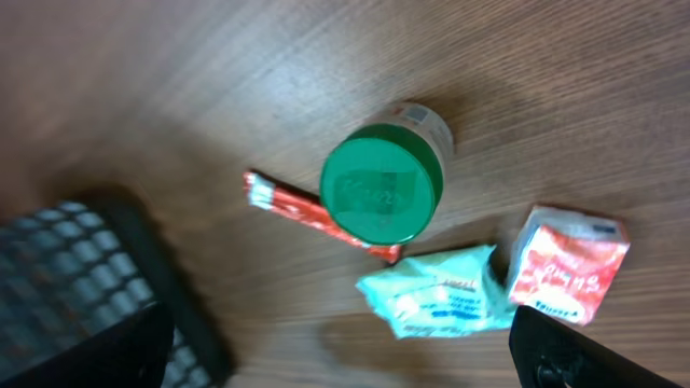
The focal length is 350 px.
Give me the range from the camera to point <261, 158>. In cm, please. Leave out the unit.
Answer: 31.5
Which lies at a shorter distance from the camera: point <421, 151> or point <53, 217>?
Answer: point <421, 151>
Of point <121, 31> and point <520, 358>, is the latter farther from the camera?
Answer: no
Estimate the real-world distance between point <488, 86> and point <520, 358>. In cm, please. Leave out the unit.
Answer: 17.6
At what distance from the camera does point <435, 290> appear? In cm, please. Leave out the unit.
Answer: 27.6
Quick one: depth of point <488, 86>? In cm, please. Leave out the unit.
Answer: 21.9
